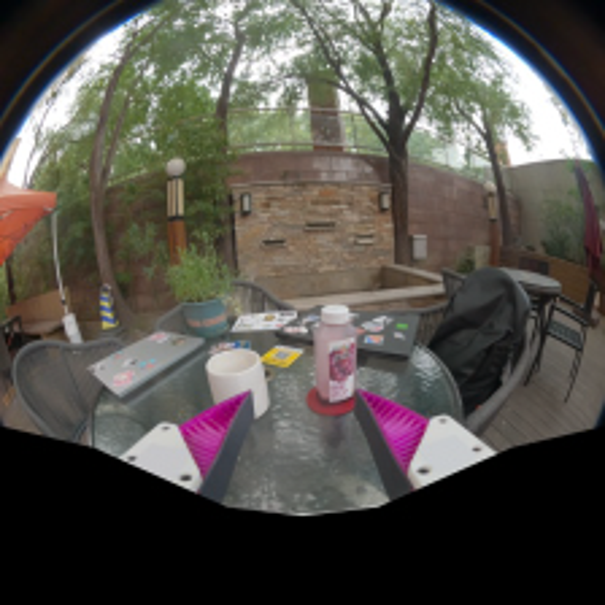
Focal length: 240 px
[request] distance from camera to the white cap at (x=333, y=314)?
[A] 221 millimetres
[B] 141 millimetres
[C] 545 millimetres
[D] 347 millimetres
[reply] [D] 347 millimetres
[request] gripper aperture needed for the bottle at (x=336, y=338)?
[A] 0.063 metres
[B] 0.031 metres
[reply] [A] 0.063 metres
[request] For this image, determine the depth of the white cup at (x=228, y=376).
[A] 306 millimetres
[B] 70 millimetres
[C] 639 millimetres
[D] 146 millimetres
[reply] [A] 306 millimetres
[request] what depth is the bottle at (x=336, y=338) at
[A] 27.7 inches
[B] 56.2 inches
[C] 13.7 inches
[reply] [C] 13.7 inches
